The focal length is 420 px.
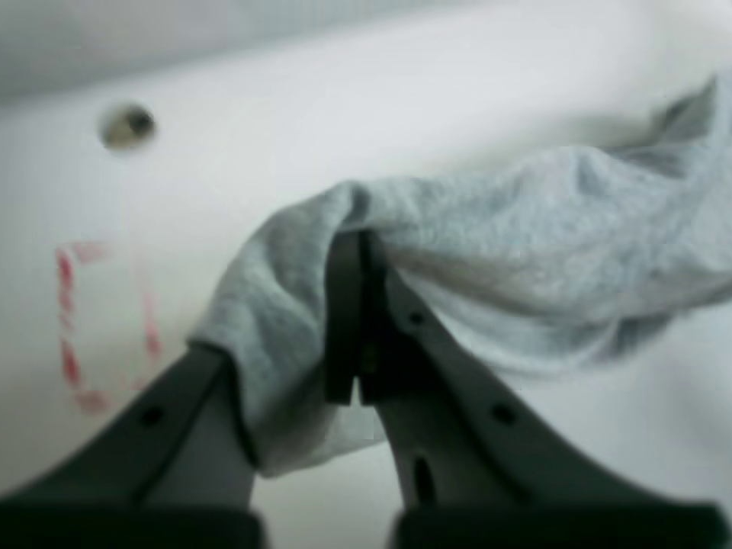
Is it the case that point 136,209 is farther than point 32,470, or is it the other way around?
point 136,209

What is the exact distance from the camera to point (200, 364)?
0.079 meters

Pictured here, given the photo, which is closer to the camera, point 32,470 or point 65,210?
point 32,470

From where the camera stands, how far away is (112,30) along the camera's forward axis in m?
0.472

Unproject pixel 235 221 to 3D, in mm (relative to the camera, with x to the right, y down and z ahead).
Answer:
(-134, -55, 419)

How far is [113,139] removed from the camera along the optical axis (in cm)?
47.1

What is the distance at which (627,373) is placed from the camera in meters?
0.367

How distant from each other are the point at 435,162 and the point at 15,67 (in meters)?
0.522

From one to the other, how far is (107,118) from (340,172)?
0.304 m

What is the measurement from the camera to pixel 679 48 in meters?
0.526

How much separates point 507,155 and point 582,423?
0.276 meters

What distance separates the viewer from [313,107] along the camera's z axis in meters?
0.491

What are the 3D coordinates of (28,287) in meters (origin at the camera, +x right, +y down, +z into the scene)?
(-0.334, 0.013, 0.382)

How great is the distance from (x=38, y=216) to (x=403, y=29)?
49.8 cm

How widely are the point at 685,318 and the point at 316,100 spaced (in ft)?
1.436

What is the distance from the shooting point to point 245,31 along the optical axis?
0.521 m

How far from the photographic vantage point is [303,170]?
44.9 cm

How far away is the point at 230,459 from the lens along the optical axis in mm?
81

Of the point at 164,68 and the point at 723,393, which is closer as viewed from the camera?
the point at 723,393

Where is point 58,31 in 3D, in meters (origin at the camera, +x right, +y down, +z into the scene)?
(-0.362, -0.286, 0.458)

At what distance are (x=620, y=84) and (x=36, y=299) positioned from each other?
676 mm
